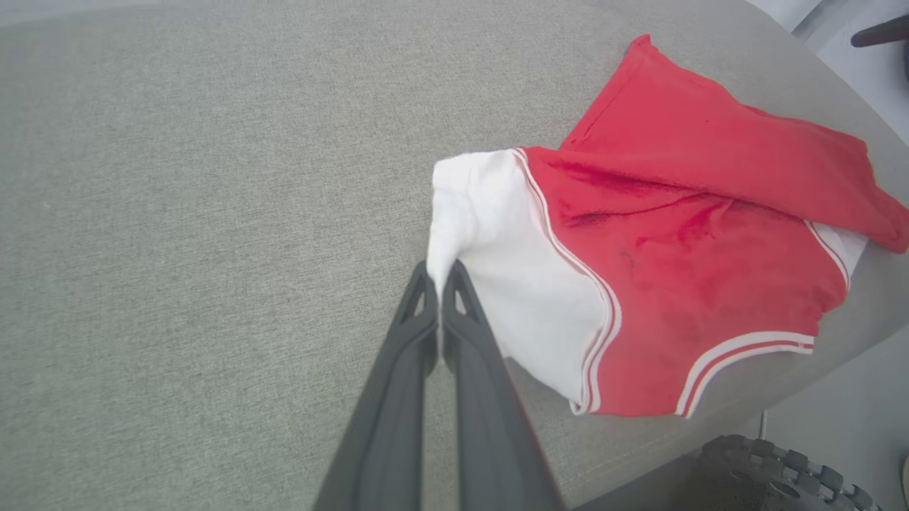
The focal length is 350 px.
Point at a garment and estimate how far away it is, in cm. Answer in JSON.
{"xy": [657, 242], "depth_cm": 25.5}
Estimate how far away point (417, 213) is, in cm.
23.7
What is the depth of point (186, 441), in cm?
17.1
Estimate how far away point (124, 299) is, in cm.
19.1
